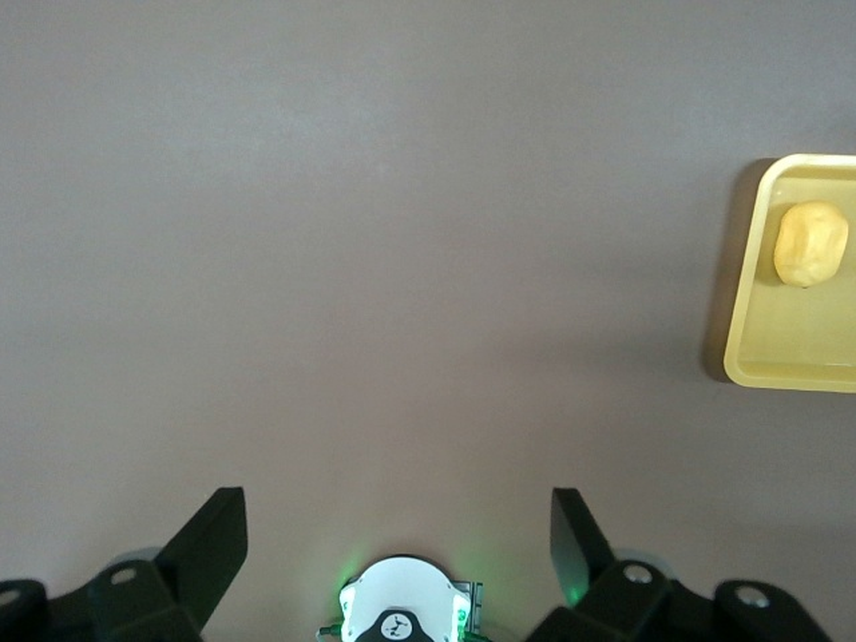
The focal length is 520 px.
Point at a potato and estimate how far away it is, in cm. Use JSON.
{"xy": [812, 244], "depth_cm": 54.8}
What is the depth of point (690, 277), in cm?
60.1
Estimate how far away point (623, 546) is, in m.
0.69
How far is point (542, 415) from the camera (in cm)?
65.5
